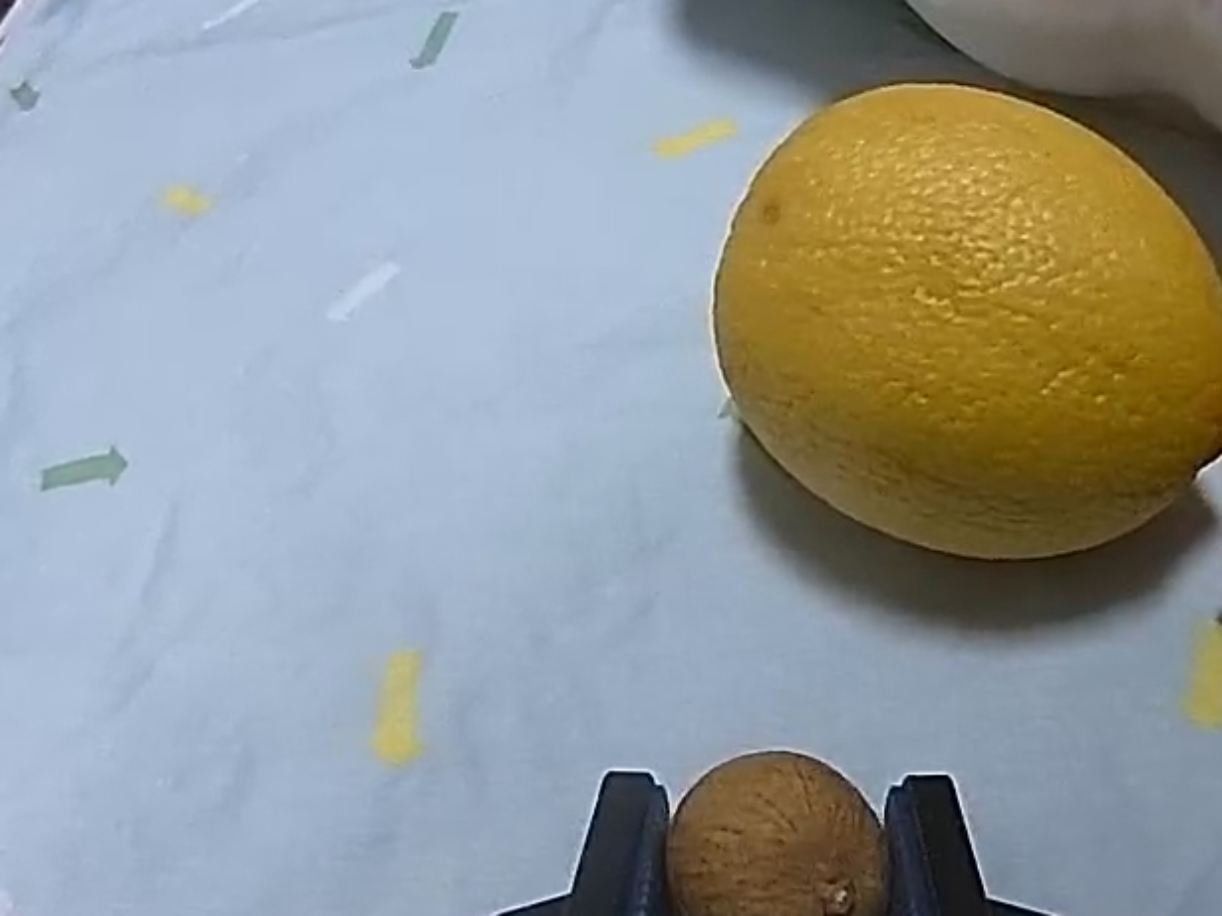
(1) Which arrow key, left or right, moves a cursor on this image from the big yellow fruit at pixel (970, 322) toward the small brown fruit at pixel (771, 841)?
Solution: Left.
(2) Would a robot be mistaken if it reported that the small brown fruit at pixel (771, 841) appears left of the big yellow fruit at pixel (970, 322) in the camera image?
Solution: No.
